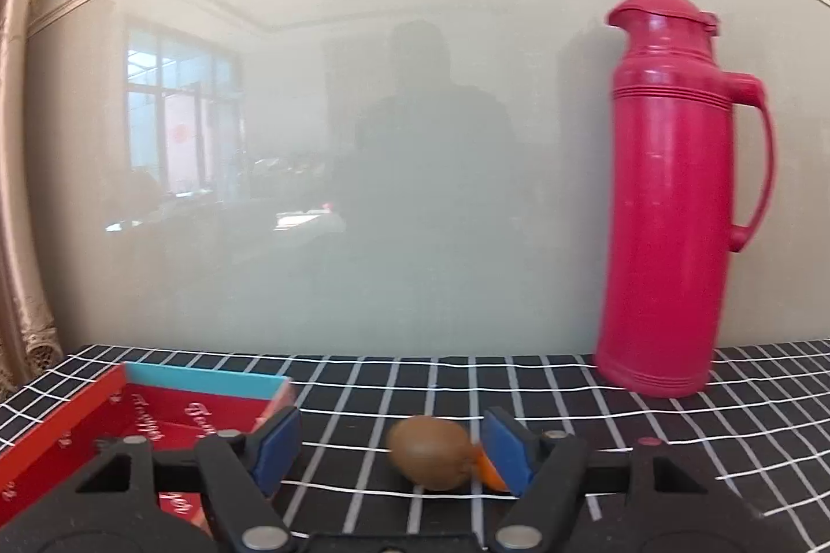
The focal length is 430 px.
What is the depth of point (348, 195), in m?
0.456
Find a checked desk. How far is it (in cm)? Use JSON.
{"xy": [692, 441], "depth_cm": 27.7}
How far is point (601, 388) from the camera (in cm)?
37.3
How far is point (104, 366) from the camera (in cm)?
44.5
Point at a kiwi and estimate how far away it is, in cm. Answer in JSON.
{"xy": [432, 458], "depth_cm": 25.2}
